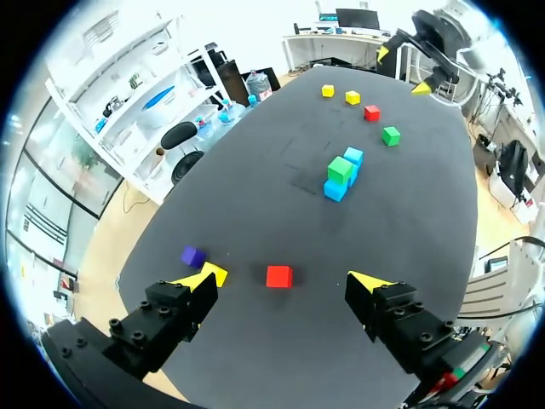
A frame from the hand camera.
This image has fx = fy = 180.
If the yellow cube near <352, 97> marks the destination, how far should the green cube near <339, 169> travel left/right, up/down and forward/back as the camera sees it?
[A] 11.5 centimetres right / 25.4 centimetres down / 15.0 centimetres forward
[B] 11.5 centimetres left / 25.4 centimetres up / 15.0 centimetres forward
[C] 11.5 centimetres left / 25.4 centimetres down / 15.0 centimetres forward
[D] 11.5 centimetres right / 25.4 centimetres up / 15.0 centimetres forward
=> D
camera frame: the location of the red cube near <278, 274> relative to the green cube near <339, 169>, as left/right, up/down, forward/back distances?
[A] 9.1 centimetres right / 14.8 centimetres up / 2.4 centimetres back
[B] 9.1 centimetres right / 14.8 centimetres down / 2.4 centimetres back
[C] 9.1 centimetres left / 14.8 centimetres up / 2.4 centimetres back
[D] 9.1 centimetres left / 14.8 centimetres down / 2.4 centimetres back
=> D
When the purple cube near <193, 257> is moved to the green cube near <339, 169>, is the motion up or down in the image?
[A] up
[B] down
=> A
